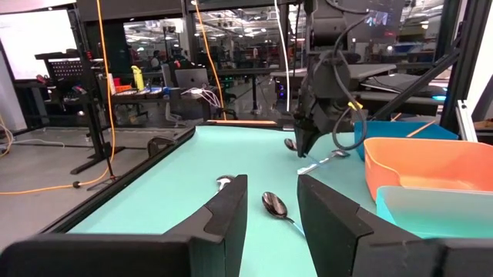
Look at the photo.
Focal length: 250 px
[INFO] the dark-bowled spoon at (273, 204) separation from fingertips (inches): 12
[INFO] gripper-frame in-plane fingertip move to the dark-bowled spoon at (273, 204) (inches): right 1, down 7
